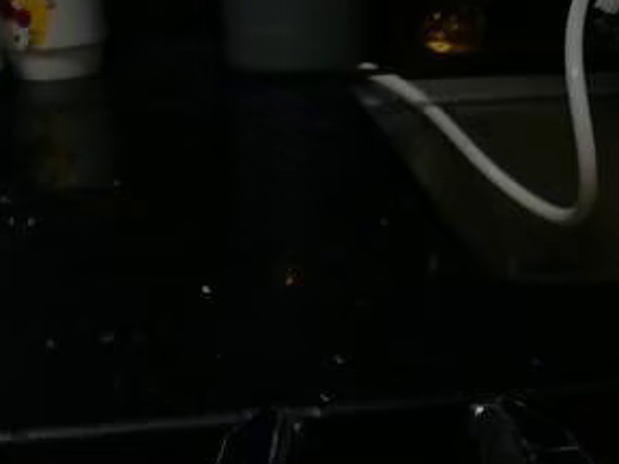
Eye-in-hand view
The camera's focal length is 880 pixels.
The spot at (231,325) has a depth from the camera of 31.3 cm.
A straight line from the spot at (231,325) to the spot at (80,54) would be 41.5 cm long.
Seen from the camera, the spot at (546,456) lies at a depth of 8.6 cm.
